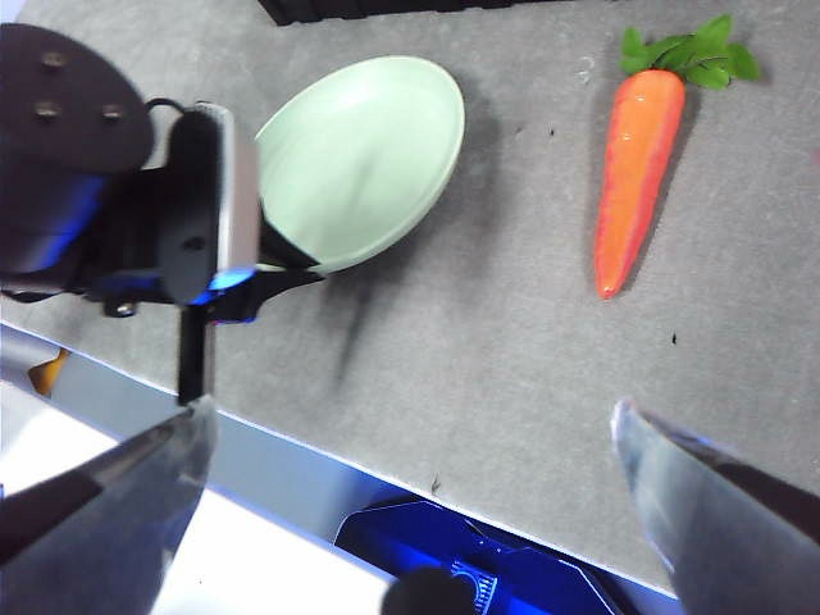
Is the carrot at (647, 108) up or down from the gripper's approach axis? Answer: Go up.
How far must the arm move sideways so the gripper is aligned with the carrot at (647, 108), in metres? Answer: 0.134 metres right, roughly.
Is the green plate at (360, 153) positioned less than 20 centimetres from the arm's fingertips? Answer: No.
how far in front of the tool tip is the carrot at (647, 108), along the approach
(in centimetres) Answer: 24.3 centimetres along the approach axis.
